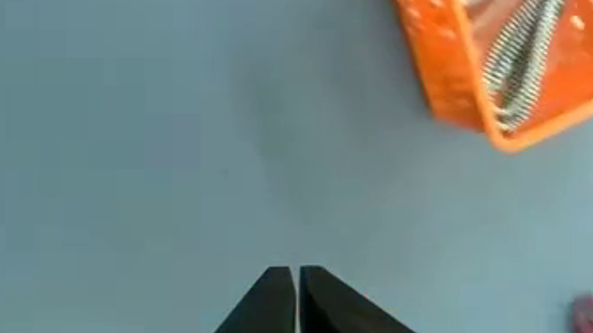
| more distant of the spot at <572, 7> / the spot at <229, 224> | the spot at <572, 7> |
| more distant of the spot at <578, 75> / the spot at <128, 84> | the spot at <578, 75> |
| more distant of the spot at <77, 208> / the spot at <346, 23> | the spot at <346, 23> |
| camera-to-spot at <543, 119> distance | 23.8 centimeters |
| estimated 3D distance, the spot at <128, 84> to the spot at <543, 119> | 16.8 centimeters |
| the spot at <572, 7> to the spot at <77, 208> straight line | 25.6 centimeters |
